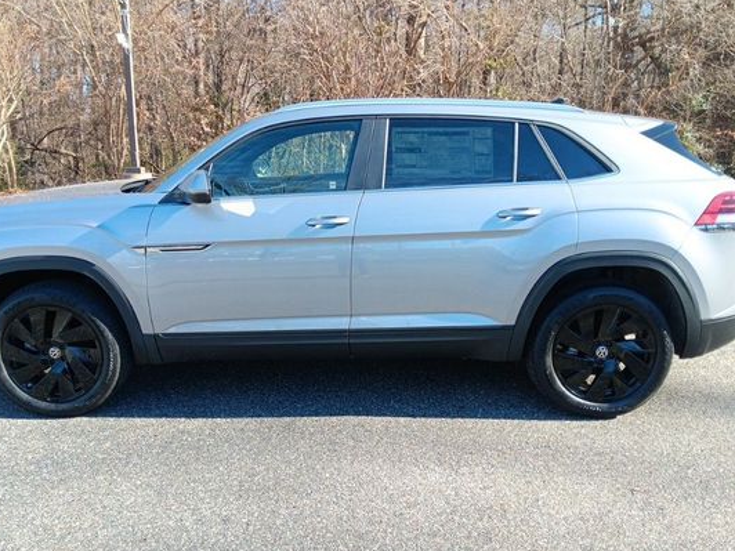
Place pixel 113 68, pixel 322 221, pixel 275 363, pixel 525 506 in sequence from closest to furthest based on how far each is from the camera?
1. pixel 525 506
2. pixel 322 221
3. pixel 275 363
4. pixel 113 68

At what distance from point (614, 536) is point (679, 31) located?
16764mm

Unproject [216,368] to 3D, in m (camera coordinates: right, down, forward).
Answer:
(-1.08, 0.66, 4.82)

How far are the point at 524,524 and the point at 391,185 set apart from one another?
6.31 feet

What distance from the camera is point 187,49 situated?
15193 millimetres

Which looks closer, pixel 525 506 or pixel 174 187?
pixel 525 506

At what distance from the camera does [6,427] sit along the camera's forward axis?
12.7 feet

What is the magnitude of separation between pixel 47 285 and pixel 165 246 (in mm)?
785

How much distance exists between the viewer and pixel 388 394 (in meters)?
4.37

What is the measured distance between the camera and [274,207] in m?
3.80

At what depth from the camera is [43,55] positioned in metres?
14.7

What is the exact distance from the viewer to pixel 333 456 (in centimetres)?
356

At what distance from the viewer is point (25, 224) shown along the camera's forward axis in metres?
3.81

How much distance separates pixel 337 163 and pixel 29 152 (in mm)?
15273

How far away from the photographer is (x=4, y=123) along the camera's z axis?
1408cm

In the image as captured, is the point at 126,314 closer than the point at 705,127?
Yes

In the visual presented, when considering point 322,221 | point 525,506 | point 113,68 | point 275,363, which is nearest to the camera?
point 525,506

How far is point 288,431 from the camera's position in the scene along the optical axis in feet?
12.6

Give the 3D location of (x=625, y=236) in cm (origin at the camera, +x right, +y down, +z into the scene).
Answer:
(143, -21, 385)

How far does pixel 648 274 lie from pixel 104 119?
14.1 meters

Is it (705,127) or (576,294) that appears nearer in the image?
(576,294)

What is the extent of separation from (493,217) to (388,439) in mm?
1365

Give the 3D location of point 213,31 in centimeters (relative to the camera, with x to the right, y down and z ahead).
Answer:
(-343, -544, 1519)
